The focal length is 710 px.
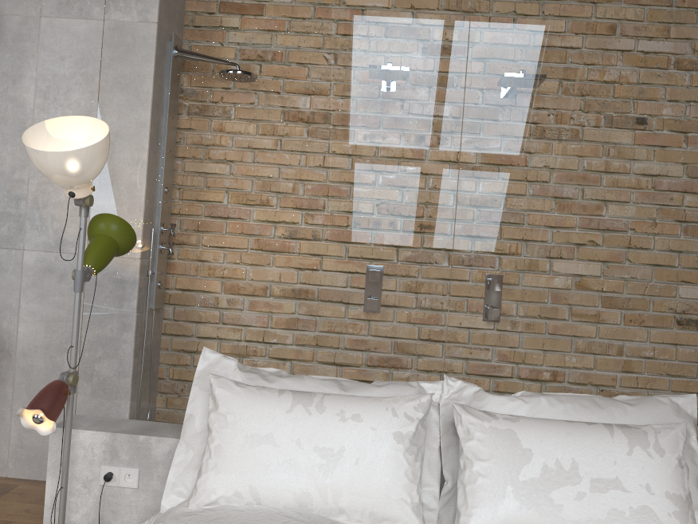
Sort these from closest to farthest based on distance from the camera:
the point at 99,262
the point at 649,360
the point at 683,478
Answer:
1. the point at 683,478
2. the point at 99,262
3. the point at 649,360

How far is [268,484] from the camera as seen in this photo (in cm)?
206

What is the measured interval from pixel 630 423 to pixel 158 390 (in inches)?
66.9

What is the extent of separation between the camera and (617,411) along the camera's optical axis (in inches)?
92.3

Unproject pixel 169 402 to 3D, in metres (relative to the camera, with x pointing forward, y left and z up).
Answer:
(2.72, 0.69, -0.54)

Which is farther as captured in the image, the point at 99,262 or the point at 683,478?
the point at 99,262

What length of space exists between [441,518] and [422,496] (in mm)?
89

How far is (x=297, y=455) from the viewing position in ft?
6.83

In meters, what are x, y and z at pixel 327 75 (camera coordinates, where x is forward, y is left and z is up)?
(2.69, 0.08, 0.71)

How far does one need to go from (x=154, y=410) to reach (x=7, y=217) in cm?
137

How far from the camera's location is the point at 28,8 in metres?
3.38

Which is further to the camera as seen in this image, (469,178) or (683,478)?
(469,178)

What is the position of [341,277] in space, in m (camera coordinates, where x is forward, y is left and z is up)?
(2.69, 0.03, -0.06)

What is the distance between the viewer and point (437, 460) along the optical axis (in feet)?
7.68

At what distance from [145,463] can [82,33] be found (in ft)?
6.83

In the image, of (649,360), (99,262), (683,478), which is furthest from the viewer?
(649,360)

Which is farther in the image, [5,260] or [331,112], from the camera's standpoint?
[5,260]

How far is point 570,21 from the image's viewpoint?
2.65m

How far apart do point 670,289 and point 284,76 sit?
1649 millimetres

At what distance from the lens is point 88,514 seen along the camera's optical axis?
99.5 inches

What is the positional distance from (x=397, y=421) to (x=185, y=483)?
0.70 m

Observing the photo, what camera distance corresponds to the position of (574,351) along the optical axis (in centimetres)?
265

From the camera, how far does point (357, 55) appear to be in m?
2.68
